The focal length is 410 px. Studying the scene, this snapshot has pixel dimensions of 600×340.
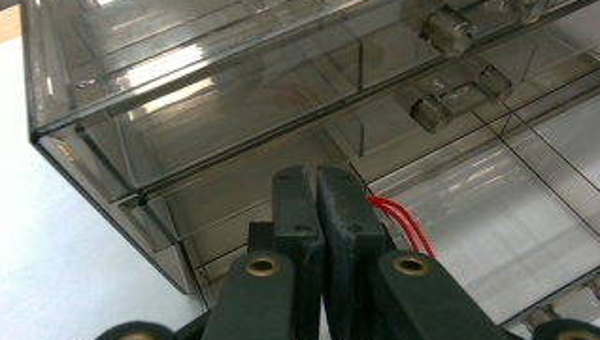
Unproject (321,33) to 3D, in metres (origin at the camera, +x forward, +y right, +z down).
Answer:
(0.100, 0.005, -0.033)

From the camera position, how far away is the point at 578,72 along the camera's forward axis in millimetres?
204

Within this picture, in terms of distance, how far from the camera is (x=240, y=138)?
4.54 inches

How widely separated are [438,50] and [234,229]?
0.358 ft

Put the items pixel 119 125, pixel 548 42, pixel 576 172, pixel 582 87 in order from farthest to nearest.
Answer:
pixel 582 87
pixel 576 172
pixel 548 42
pixel 119 125

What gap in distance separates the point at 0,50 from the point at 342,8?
30.2 cm

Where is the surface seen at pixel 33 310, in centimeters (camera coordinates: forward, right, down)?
(17.0, -11.6, 6.1)

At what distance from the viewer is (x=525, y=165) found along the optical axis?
186 millimetres

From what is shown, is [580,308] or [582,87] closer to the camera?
[580,308]

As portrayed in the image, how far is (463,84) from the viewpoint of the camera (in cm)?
14.4

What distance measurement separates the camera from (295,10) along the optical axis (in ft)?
0.321

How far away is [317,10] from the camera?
9.7cm

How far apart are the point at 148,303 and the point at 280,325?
13.1 centimetres

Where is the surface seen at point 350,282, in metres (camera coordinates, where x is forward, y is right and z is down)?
(0.077, 0.009, 0.021)

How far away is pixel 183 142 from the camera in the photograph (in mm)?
106

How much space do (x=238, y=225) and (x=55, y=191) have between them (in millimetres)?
106

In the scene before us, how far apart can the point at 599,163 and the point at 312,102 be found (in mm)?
143

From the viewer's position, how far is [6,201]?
0.206 metres

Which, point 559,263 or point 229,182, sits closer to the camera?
point 229,182

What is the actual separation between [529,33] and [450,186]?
6.9cm

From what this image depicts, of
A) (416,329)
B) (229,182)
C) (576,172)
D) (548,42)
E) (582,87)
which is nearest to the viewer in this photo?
(416,329)

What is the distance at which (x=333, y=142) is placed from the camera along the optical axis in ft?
0.451

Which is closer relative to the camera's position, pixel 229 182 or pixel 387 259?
pixel 387 259
